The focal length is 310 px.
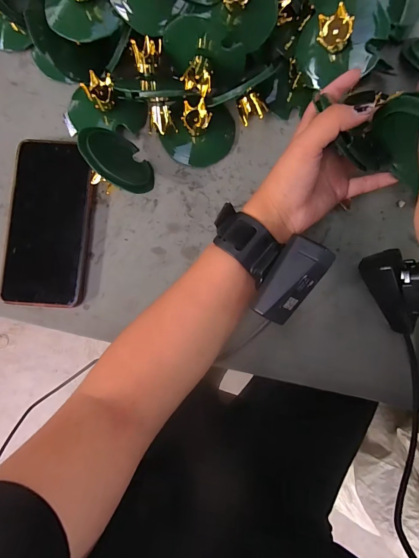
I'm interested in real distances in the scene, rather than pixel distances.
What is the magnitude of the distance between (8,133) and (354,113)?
0.330 meters

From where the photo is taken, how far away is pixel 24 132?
315 millimetres

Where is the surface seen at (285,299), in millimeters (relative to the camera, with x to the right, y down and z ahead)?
(59, 15, 237)

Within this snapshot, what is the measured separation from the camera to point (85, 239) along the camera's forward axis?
1.000 feet

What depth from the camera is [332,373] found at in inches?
11.86

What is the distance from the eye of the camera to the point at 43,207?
12.03 inches

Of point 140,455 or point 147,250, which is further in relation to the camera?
point 147,250

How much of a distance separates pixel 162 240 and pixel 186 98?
13.7 centimetres

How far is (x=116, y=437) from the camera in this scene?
0.220m

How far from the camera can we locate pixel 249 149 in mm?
320

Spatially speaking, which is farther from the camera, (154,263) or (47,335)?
(47,335)

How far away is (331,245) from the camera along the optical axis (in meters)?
0.310

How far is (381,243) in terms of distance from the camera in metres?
0.308

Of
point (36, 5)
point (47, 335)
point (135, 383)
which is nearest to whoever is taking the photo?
point (135, 383)

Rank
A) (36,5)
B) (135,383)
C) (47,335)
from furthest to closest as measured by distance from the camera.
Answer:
(47,335) > (36,5) > (135,383)

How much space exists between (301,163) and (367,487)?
649 mm

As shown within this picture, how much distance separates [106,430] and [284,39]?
0.405 metres

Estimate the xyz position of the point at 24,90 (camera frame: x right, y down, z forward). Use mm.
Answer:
(-198, -203, 323)

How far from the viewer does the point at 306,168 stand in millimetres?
233

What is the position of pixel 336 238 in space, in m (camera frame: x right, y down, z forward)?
(0.129, -0.041, 0.311)

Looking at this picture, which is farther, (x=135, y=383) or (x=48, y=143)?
(x=48, y=143)

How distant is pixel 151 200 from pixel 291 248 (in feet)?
0.512

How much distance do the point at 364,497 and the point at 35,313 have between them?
0.672 meters
